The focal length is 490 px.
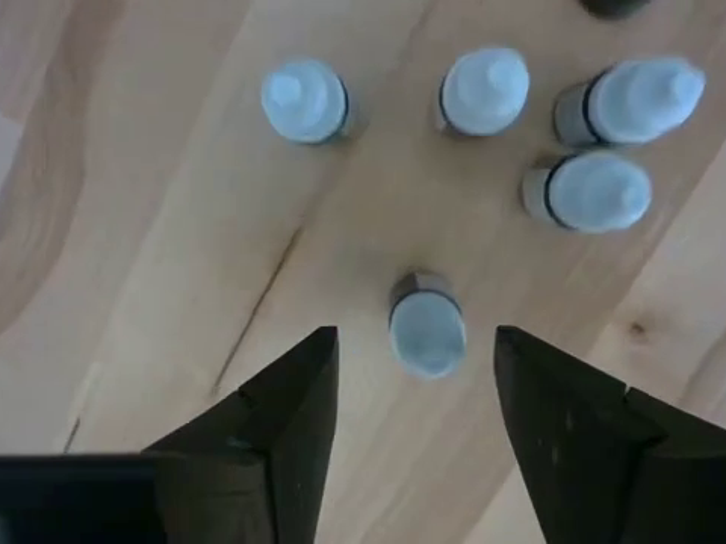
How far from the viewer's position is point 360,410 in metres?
0.154

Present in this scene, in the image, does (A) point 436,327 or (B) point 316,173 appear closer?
(A) point 436,327

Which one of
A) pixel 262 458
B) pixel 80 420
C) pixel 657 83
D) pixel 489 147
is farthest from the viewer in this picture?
pixel 80 420

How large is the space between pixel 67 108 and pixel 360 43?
86mm

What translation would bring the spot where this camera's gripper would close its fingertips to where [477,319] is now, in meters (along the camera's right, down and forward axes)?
(0.020, -0.004, 0.038)

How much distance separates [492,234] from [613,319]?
0.148 feet

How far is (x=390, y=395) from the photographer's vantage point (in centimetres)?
15.3

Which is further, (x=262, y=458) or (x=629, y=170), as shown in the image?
(x=629, y=170)

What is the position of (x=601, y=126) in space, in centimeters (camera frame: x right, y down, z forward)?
(5.3, -3.3, 10.7)

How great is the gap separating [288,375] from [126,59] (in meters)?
0.110

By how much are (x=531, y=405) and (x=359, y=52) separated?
0.101 metres

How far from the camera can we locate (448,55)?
0.438ft

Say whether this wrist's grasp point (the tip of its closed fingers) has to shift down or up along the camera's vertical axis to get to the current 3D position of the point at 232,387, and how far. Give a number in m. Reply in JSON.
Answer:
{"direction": "down", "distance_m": 0.018}

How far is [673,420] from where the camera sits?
65 millimetres

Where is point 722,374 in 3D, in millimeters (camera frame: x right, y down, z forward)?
(110, 31, 145)

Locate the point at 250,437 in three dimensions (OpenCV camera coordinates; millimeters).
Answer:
(-14, 21, 61)

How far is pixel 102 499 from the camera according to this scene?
0.036 m

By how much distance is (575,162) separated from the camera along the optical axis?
0.350 feet

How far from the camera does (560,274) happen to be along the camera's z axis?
14.3 centimetres

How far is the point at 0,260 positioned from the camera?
152 millimetres

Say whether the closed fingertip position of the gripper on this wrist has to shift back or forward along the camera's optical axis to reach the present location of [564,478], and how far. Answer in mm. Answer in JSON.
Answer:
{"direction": "back", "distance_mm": 30}

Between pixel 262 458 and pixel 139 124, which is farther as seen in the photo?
pixel 139 124

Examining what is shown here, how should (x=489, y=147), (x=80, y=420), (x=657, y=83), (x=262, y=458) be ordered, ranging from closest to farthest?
(x=262, y=458) < (x=657, y=83) < (x=489, y=147) < (x=80, y=420)

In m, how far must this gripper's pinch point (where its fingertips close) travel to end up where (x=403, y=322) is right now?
0.009

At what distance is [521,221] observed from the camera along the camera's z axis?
0.141m

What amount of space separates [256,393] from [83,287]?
0.346 ft

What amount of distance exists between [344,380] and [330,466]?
3.0 cm
